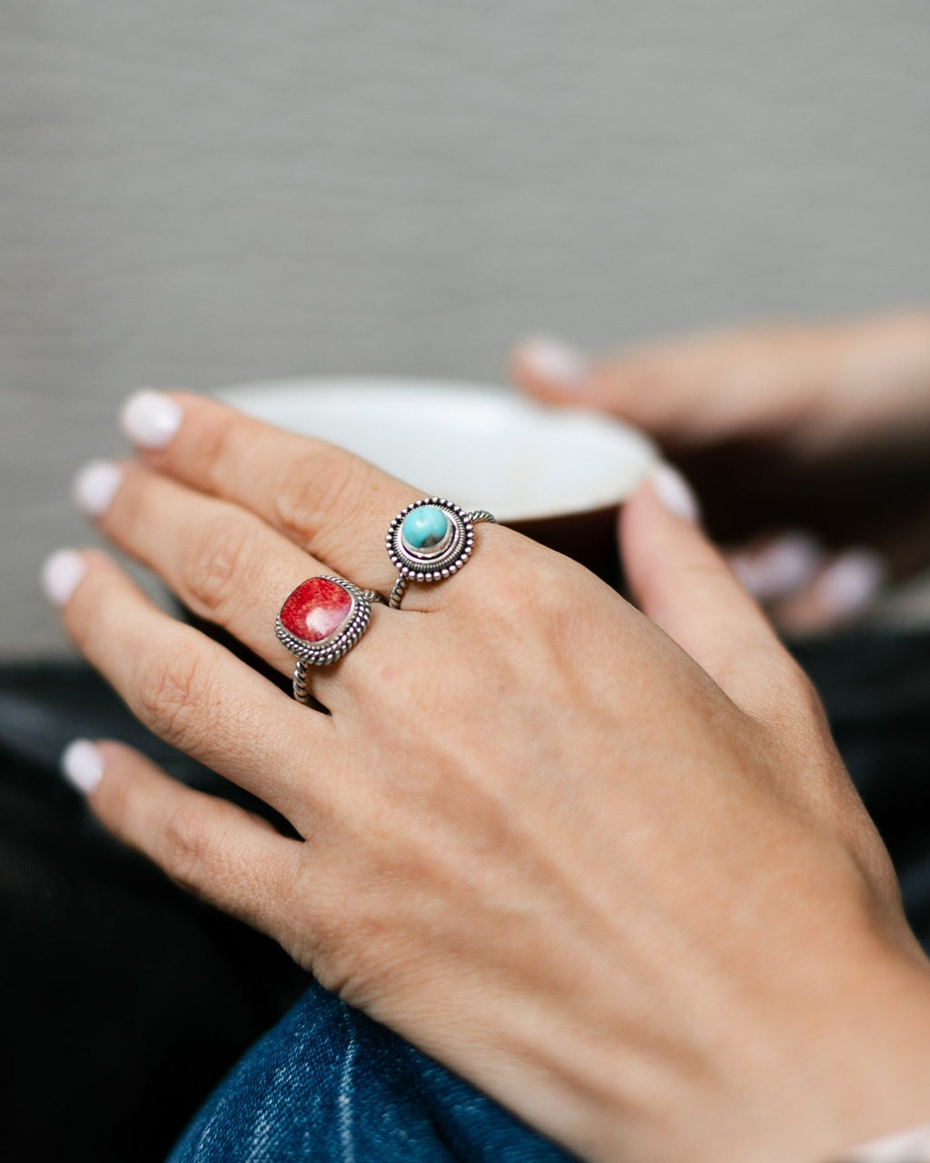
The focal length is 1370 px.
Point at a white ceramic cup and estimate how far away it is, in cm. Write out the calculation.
Location: (474, 451)
Edges: (220, 391), (628, 492)
Apparent size = √((628 - 220)² + (492 - 391)²) = 420 px
True size ≈ 8.8 cm
Distance = focal length × true size / apparent size = 1370 × 8.8 / 420 = 28.7 cm
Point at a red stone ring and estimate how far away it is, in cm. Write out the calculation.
Location: (322, 623)
Edges: (294, 697), (350, 581)
Apparent size = √((350 - 294)² + (697 - 581)²) = 129 px
True size ≈ 2.0 cm
Distance = focal length × true size / apparent size = 1370 × 2.0 / 129 = 21.2 cm
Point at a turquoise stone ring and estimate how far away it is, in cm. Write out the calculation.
Location: (430, 542)
Edges: (389, 601), (486, 510)
Apparent size = √((486 - 389)² + (601 - 510)²) = 133 px
True size ≈ 2.1 cm
Distance = focal length × true size / apparent size = 1370 × 2.1 / 133 = 21.6 cm
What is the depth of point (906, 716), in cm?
29.5
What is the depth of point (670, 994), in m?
0.196
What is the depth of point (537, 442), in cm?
28.9
